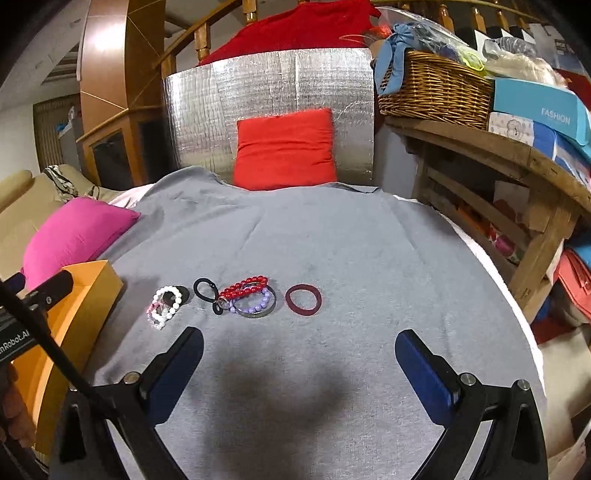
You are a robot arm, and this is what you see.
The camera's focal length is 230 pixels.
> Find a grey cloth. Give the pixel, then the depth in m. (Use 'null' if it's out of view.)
<331, 237>, 0.444 m
